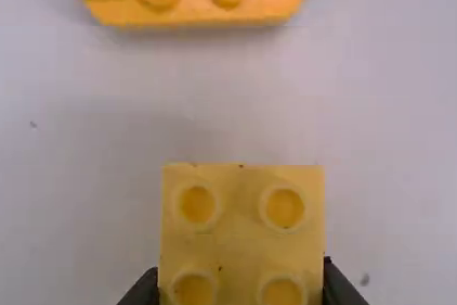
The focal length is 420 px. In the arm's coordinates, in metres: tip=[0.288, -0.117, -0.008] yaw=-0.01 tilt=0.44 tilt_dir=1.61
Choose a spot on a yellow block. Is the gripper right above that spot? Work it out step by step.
Yellow block: at (240, 272)
Going straight down, the gripper lands at: (241, 288)
Gap right in the image ≈ 0.000 m
Gap up in the image ≈ 0.008 m
Image right, in the arm's axes = (cos(yaw), sin(yaw)) = (cos(-0.01), sin(-0.01)) = (1.000, -0.010)
Image up, in the arm's axes = (-sin(yaw), cos(yaw)) = (0.010, 1.000)
Move = gap right × image right + gap up × image up = 0.000 × (1.000, -0.010) + 0.008 × (0.010, 1.000) = (0.000, 0.008) m
Goal = tip + move = (0.288, -0.117) + (0.000, 0.008) = (0.288, -0.109) m
Length of the move = √(0.000² + 0.008²) = 0.008 m
Lined up (within 0.02 m)? 0.008 < 0.02, so yes
